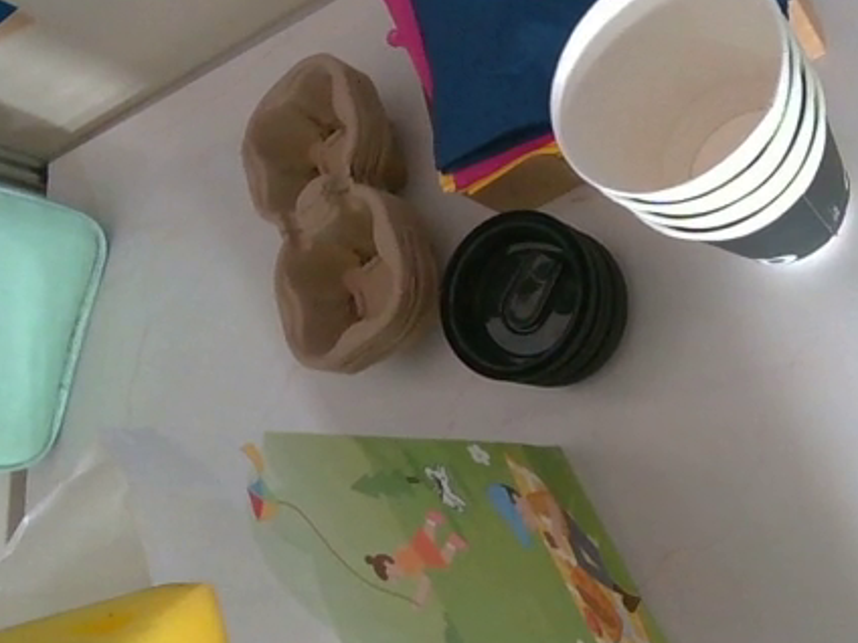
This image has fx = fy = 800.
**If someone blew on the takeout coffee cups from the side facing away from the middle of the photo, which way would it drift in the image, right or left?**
left

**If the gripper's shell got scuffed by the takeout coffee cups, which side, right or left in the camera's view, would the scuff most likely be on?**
right

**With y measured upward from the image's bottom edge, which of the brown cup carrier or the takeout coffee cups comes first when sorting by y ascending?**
the brown cup carrier

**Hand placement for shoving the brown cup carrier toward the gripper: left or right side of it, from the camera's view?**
left

